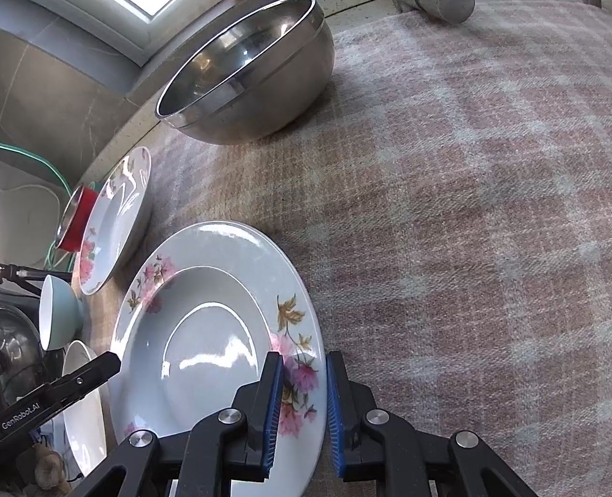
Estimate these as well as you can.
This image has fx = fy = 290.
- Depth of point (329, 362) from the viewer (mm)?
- ~106 millimetres
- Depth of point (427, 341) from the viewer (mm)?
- ~121 millimetres
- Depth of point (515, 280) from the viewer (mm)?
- ~109 millimetres
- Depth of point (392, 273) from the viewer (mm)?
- ~140 millimetres
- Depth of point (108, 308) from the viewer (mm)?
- ~281 millimetres
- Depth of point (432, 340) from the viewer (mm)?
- ~120 millimetres
